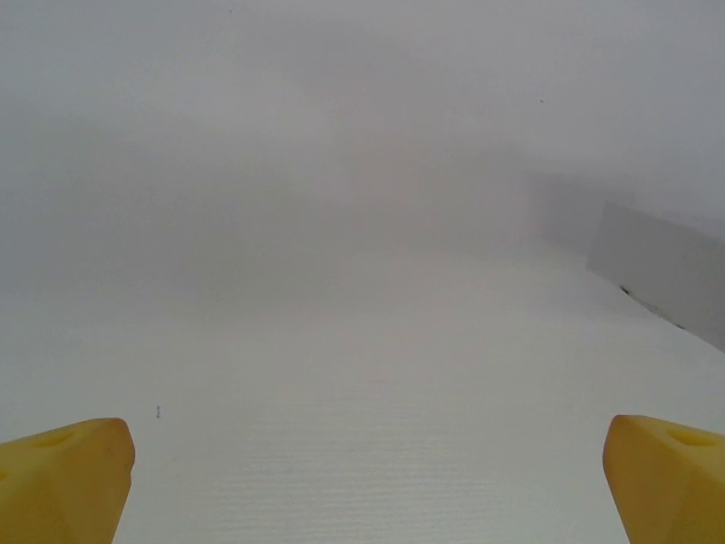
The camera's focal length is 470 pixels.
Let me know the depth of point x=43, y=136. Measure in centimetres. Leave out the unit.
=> 25.9
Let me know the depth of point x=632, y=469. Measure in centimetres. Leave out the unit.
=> 8.6
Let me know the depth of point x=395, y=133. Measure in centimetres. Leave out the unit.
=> 33.3
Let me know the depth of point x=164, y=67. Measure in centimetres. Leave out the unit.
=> 29.5
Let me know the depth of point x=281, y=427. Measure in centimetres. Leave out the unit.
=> 24.8
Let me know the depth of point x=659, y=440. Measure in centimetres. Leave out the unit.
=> 7.8
